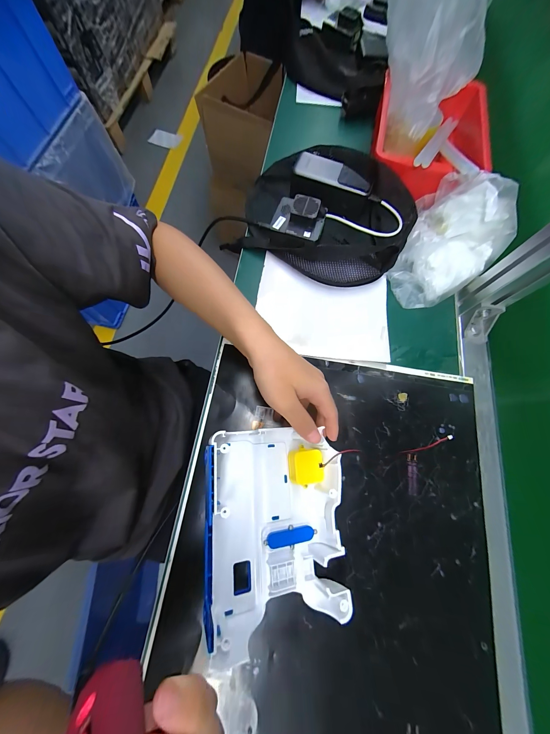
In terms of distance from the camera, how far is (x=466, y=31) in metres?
0.332

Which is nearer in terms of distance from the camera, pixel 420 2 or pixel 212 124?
pixel 420 2

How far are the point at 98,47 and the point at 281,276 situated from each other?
195.0 cm

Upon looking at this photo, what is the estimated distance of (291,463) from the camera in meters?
0.297

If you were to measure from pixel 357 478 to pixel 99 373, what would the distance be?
1.055ft

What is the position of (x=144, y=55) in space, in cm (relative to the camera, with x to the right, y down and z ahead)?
(-83.4, -199.6, 160.9)

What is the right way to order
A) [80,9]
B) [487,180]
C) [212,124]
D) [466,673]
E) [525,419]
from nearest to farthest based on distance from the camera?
[466,673] < [487,180] < [212,124] < [525,419] < [80,9]

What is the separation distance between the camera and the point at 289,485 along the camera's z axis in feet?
0.965

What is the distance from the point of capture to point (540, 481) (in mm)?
879

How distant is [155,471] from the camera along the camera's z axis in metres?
0.394

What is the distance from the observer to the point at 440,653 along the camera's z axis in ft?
0.868

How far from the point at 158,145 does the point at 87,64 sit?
402mm

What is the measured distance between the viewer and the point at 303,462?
0.962ft

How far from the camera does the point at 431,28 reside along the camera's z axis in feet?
1.111

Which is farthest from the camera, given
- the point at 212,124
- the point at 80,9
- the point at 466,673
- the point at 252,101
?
the point at 80,9

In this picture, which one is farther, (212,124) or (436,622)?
(212,124)

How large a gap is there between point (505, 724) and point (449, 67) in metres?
0.784

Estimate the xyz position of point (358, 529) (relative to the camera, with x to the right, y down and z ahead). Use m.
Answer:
(0.099, 0.191, 0.296)

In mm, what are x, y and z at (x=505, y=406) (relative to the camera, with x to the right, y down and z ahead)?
(907, 159, 973)

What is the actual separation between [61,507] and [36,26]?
3.714ft

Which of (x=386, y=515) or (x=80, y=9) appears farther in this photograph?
(x=80, y=9)

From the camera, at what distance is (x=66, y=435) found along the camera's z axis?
0.723 feet

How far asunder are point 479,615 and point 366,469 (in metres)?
0.182
